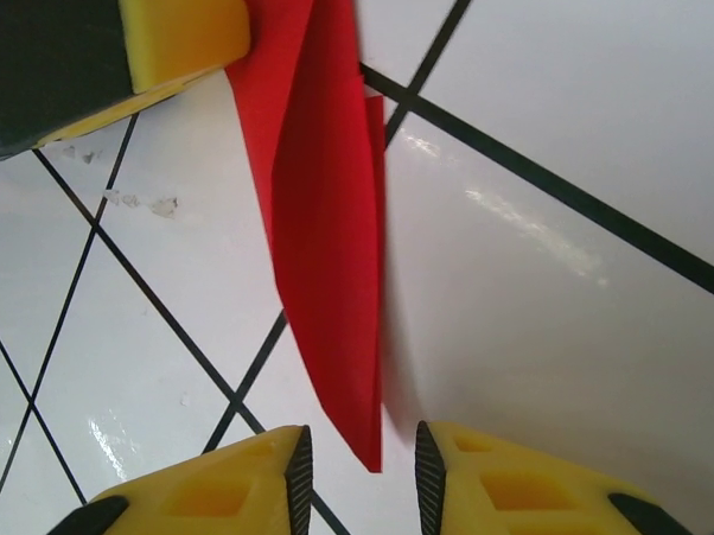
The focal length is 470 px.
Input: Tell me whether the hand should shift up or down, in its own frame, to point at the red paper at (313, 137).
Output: up
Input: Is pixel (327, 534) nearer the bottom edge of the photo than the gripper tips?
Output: yes
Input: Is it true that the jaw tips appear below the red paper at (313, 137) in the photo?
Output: yes
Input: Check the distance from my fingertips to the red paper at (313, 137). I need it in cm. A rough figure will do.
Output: approx. 8 centimeters
